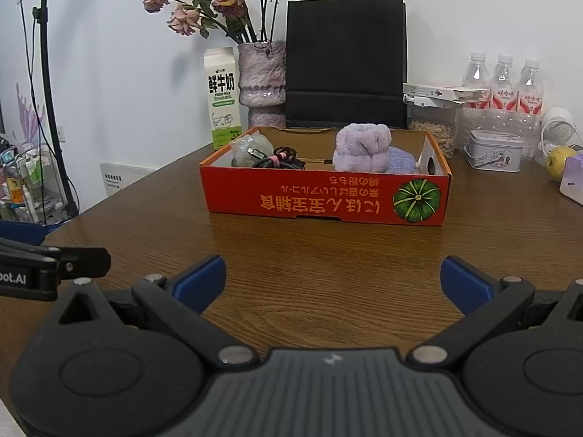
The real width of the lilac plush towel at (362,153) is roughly 6.8 cm.
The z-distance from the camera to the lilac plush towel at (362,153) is 38.9 cm.
